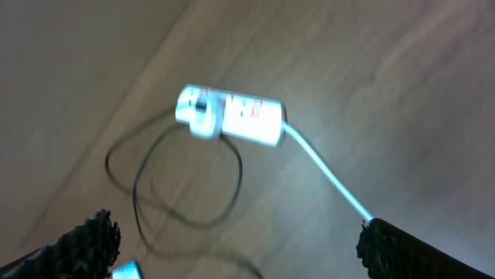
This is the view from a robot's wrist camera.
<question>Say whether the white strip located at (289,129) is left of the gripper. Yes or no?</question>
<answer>No</answer>
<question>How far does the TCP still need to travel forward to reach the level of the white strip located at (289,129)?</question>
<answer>About 11.9 inches</answer>
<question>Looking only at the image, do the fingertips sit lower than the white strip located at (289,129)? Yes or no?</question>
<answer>Yes</answer>
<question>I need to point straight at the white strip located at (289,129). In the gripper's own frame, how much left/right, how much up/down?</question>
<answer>Right 2.7 inches, then down 3.2 inches</answer>
